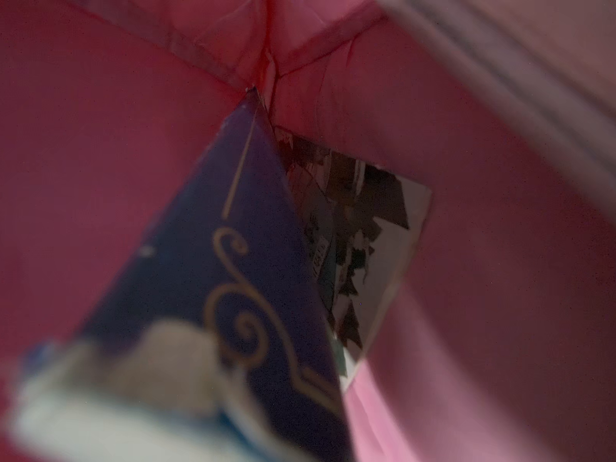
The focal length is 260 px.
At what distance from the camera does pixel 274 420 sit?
5.9 cm

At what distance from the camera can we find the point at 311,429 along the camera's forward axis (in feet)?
0.209

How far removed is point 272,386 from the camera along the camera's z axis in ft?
0.207

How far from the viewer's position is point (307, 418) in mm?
64

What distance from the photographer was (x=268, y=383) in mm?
63

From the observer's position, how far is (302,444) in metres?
0.061

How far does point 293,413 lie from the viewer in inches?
2.47
